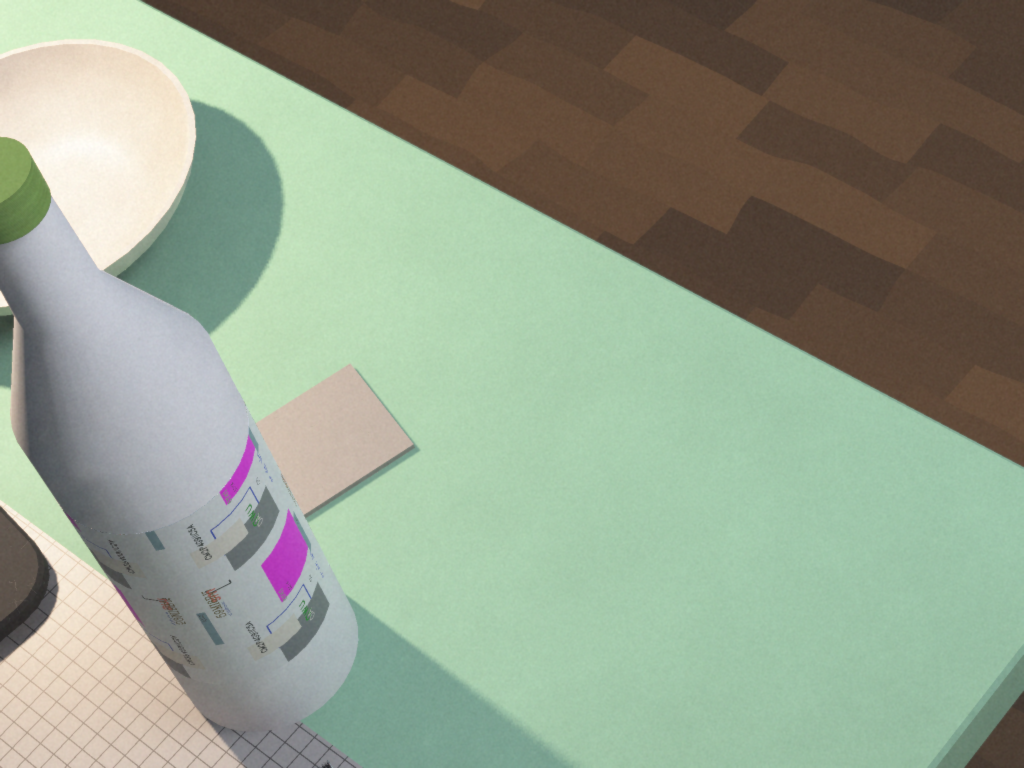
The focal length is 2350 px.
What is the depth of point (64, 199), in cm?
114.2
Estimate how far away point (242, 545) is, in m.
0.86
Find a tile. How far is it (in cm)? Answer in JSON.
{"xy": [332, 439], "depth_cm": 102.2}
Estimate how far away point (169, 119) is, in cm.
112.9
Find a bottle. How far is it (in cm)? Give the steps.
Pixel: (165, 474)
Endpoints: (52, 494), (230, 376)
Size in the image = sqrt((230 - 52)^2 + (494 - 376)^2) = 214 px
Real size ≈ 7.4 cm
Distance = focal length * real size / size in the image = 2350 * 7.4 / 214 = 81.3 cm
